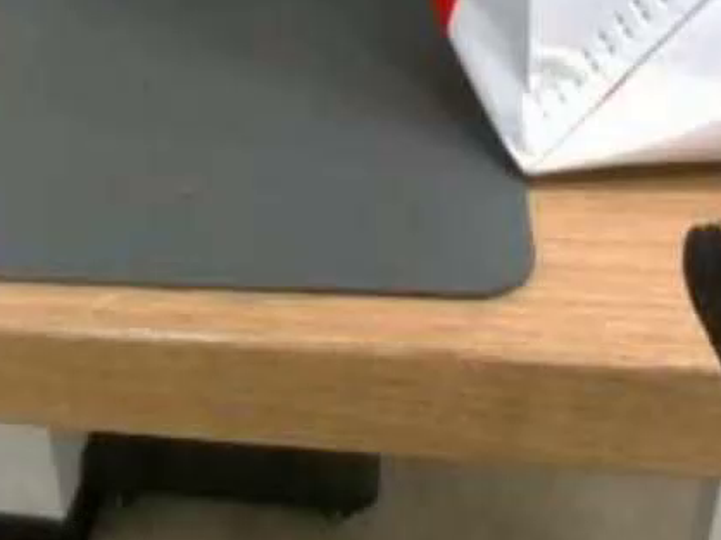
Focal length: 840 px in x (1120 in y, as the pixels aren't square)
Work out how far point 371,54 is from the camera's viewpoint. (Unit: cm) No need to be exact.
It's 31 centimetres away.
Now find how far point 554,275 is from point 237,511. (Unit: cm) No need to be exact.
Around 111 centimetres, point to point.
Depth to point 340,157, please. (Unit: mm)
Approximately 256 millimetres.
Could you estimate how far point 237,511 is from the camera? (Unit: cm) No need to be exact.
The depth is 126 centimetres.
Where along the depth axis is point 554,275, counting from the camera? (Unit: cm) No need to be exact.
The camera is 21 centimetres from point 554,275.
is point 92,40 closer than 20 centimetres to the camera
no
